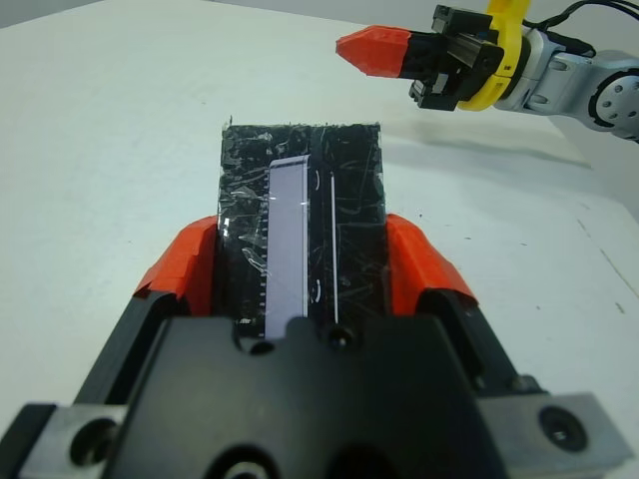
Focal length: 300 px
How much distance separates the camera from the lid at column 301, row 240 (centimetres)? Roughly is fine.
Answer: 11 centimetres
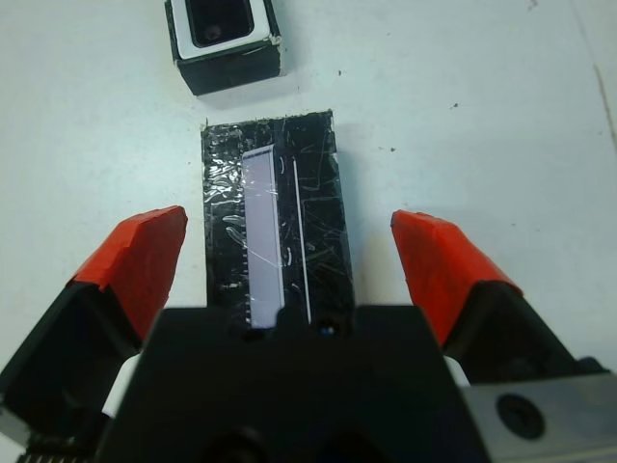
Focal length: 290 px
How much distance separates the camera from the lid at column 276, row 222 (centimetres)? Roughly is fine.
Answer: 11 centimetres
